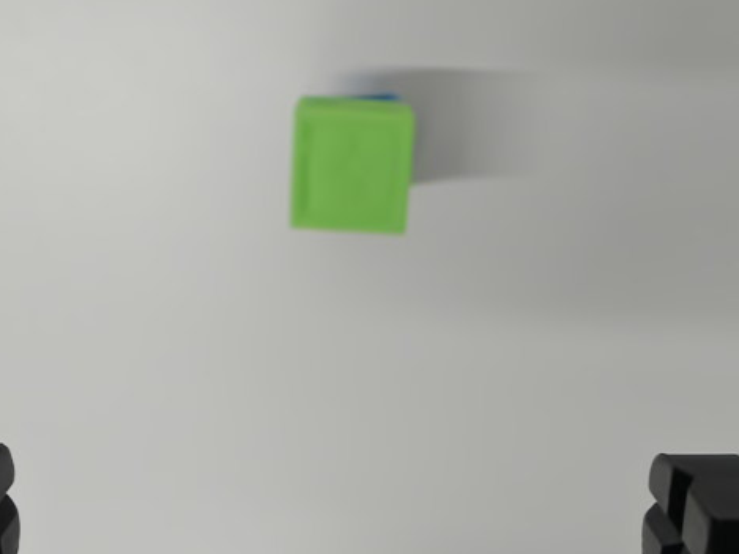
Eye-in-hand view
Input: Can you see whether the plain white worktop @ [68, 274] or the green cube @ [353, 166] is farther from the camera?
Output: The plain white worktop, it's more distant.
